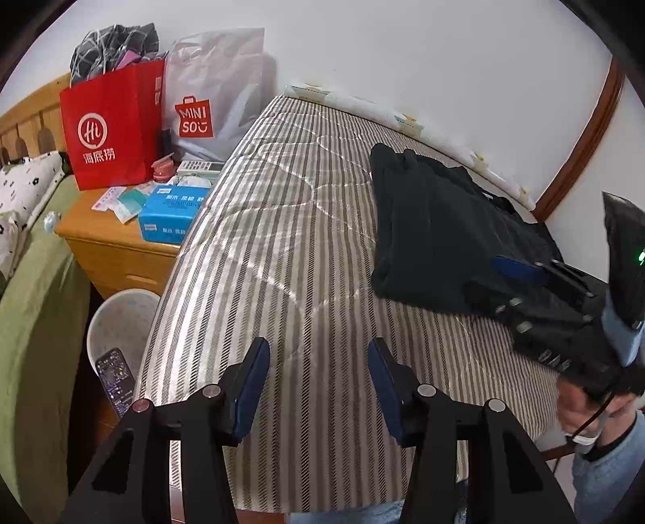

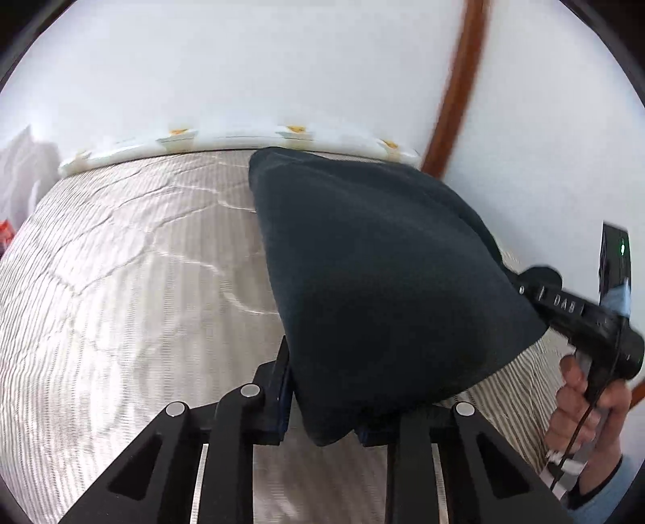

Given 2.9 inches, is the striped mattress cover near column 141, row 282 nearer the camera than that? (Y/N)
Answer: N.
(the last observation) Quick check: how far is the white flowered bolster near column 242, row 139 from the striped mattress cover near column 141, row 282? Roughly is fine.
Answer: Around 14 inches.
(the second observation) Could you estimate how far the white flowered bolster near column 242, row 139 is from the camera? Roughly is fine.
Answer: Around 16 inches.
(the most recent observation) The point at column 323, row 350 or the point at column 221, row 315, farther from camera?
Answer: The point at column 221, row 315.
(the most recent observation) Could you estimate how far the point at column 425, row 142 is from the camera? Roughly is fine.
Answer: Around 23 inches.
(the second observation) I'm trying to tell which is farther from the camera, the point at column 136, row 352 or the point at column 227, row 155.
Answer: The point at column 227, row 155.
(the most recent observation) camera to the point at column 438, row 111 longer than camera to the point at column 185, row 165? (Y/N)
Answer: Y.
